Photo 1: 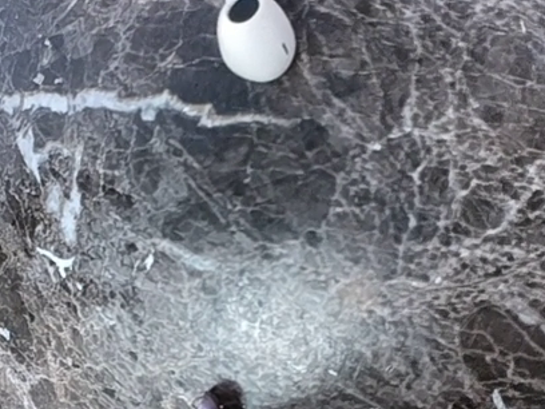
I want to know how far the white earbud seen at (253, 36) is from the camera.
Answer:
Its depth is about 3.1 inches.
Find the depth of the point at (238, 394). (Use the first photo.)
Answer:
It's roughly 3.9 inches from the lens.
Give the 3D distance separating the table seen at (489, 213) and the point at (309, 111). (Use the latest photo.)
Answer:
approx 1.6 inches
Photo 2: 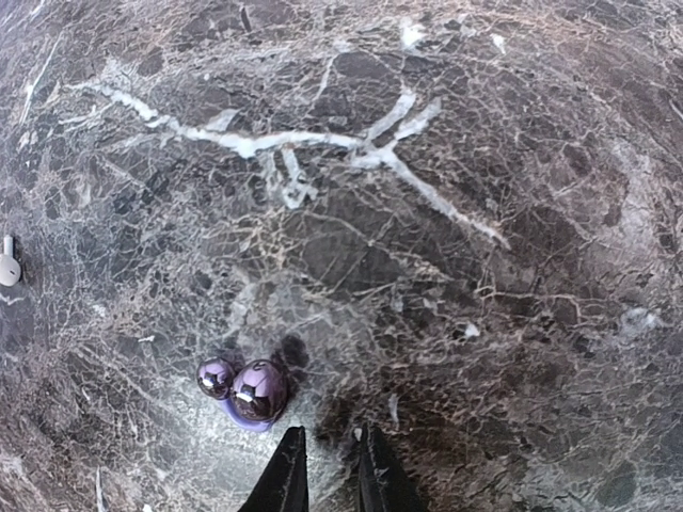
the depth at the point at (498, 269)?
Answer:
Close to 3.8 inches.
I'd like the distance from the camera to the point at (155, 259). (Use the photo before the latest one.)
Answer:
Somewhere near 4.2 inches.
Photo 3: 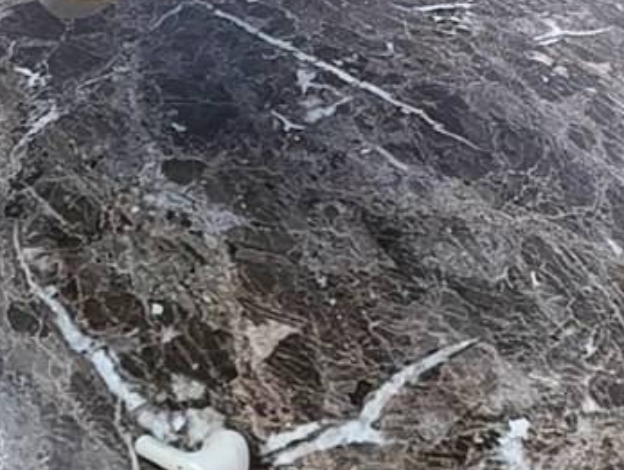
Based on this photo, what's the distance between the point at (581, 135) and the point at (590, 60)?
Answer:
About 3.1 inches apart.
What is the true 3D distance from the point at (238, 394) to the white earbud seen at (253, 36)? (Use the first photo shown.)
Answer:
About 3.0 inches, straight-line.
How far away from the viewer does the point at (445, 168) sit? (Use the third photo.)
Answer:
9.4 inches from the camera.
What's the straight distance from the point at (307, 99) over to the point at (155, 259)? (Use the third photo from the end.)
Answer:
Roughly 2.1 inches in a straight line.
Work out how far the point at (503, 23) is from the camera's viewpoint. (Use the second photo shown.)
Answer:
About 4.0 inches from the camera.
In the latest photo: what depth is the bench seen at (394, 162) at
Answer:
I'd estimate 9.5 inches.
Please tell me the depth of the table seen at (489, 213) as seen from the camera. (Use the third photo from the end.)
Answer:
The depth is 3.0 inches.
